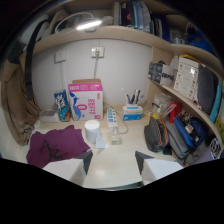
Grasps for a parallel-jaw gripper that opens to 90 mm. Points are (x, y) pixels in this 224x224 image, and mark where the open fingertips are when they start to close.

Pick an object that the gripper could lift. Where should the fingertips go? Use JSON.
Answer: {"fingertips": [[110, 134], [120, 131]]}

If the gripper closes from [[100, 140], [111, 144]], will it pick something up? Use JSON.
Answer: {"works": false, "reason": "finger_hits_object"}

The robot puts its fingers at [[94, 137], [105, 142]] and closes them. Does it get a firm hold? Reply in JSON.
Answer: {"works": true}

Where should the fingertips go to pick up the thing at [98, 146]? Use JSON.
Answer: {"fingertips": [[92, 140], [106, 141]]}

